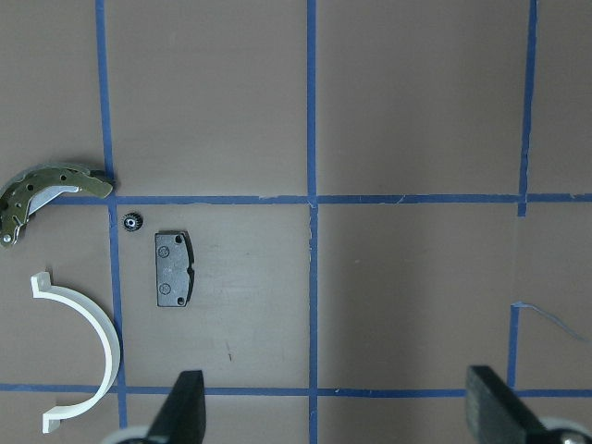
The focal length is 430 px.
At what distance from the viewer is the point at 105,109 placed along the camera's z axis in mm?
499

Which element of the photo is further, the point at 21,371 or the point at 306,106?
the point at 21,371

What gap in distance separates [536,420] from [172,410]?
9.7cm

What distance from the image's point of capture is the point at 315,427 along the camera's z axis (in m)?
0.538

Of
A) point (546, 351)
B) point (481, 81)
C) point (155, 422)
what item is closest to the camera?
point (155, 422)

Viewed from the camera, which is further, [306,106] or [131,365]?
[131,365]

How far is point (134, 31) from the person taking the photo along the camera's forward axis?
19.19 inches

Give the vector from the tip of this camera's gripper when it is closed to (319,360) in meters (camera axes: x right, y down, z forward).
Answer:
(0.013, 0.111, 0.367)

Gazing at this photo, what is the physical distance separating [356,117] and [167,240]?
26.3 centimetres

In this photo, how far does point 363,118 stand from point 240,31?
6.65 inches

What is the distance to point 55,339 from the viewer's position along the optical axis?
535 mm

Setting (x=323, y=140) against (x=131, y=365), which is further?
(x=131, y=365)

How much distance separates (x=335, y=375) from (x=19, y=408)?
1.336ft

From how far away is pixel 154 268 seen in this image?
20.49 inches

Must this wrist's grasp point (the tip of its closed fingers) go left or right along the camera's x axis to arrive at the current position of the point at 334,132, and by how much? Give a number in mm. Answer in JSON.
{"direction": "right", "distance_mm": 29}

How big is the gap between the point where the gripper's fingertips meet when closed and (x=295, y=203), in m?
0.355

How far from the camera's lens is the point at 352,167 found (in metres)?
0.498

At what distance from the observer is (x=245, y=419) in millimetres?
540

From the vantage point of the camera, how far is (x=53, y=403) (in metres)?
0.545

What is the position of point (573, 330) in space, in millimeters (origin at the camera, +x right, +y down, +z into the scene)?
(329, 128, 513)

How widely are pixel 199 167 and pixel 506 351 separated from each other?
1.409ft

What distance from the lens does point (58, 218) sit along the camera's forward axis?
0.517 meters

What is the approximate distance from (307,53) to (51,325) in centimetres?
45.3

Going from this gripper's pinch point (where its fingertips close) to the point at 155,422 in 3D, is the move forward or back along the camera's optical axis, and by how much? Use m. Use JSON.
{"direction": "back", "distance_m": 0.047}

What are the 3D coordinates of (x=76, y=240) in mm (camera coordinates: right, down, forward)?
(-269, 20, 519)

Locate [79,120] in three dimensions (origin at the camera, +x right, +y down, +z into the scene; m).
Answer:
(-0.257, -0.121, 0.502)

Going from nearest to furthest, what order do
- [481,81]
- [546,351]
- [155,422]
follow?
[155,422]
[481,81]
[546,351]
